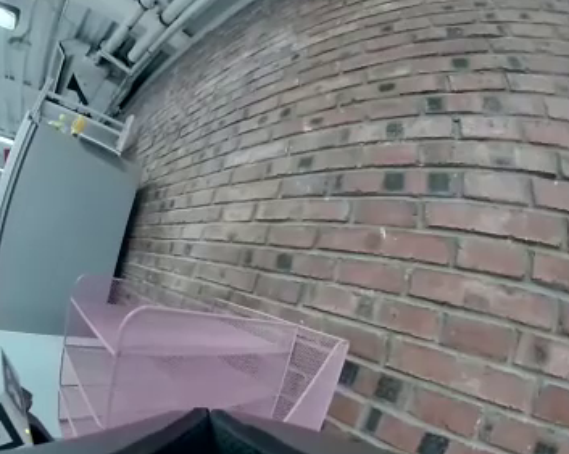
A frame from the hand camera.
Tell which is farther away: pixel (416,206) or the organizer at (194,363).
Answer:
pixel (416,206)
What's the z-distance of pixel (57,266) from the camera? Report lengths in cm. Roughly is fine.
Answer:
~66 cm
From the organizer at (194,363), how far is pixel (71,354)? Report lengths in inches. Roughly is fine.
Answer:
~8 in
